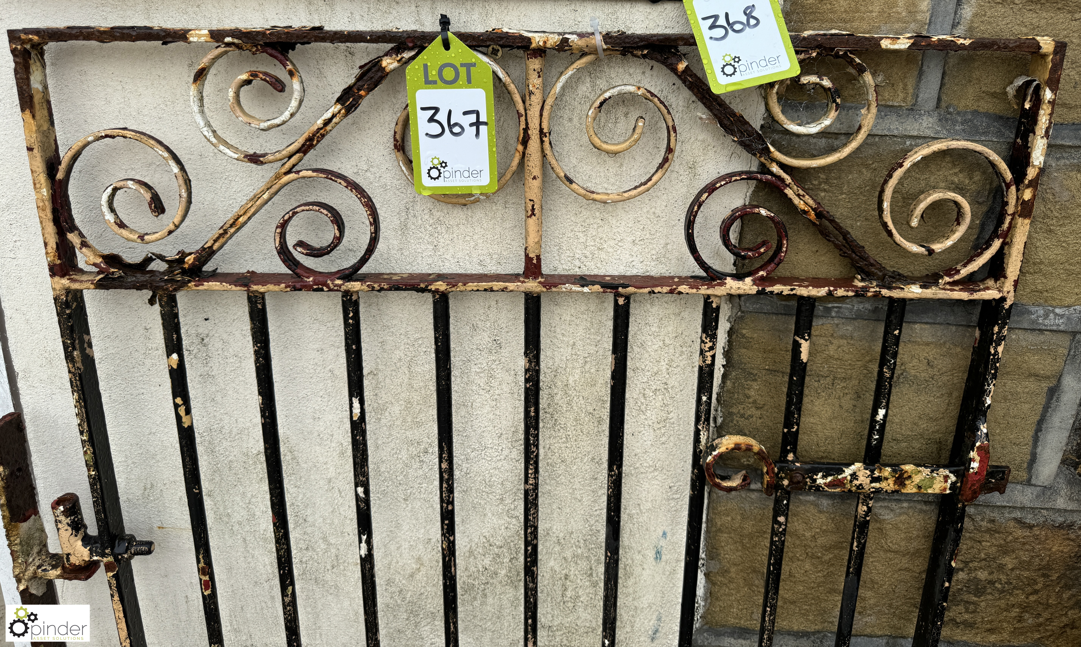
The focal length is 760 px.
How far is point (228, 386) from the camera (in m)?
0.713
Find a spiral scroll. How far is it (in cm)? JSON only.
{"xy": [514, 161], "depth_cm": 59.9}
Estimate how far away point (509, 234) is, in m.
0.675
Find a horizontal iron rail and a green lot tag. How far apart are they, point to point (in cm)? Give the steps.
Horizontal iron rail: pixel (507, 41), depth ≈ 57.7 cm
Green lot tag: pixel (451, 120), depth ≈ 58.8 cm
Difference across the image ≈ 7.2 cm
Depth difference = 58.8 - 57.7 = 1.1 cm
Straight-line distance = sqrt(difference across the image^2 + depth difference^2) = sqrt(7.2^2 + 1.1^2) = 7.3 cm
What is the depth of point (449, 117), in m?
0.587
